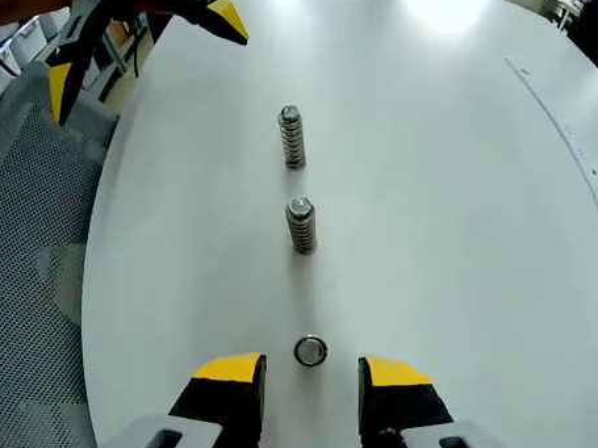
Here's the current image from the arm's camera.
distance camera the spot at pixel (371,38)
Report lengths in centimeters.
That's 30.9 centimeters.

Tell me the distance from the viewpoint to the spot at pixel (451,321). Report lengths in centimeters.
About 16.8 centimeters.

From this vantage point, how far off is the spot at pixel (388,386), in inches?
Roughly 3.1 inches from the viewpoint.

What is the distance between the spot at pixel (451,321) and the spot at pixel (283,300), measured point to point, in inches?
Around 4.7 inches.

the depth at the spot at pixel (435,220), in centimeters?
I'd say 20.0 centimeters.

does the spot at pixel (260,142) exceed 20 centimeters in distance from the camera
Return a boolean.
true

